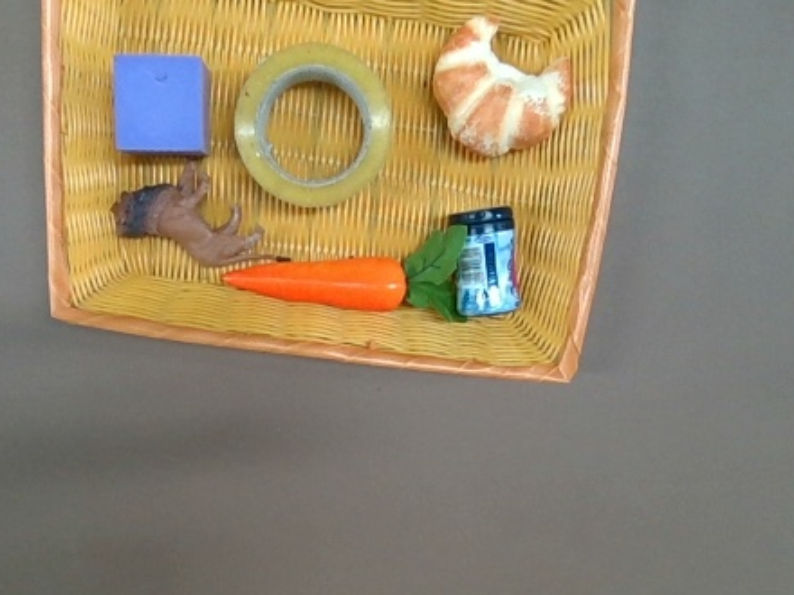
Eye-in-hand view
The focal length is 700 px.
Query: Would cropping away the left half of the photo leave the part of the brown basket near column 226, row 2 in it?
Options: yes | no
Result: no
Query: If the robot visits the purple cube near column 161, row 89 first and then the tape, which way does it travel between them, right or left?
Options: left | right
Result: right
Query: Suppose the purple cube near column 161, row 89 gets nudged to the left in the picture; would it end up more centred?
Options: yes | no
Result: no
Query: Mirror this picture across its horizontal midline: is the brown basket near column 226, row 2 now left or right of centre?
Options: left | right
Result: left
